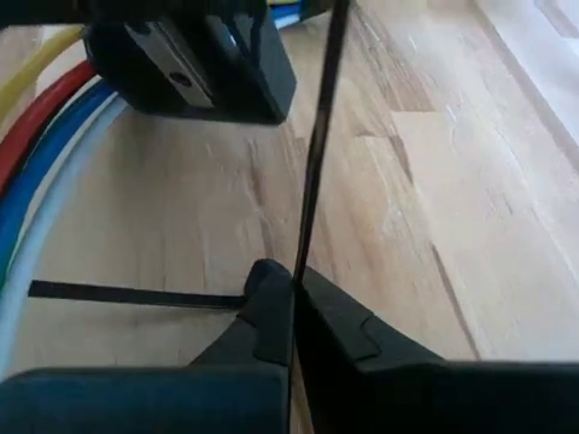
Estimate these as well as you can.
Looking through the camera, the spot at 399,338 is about 0.07 meters away.
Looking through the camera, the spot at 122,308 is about 0.10 meters away.
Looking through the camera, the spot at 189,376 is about 0.03 meters away.
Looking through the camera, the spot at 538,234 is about 0.15 meters away.
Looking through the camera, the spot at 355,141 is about 0.15 meters away.
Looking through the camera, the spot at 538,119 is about 0.19 meters away.
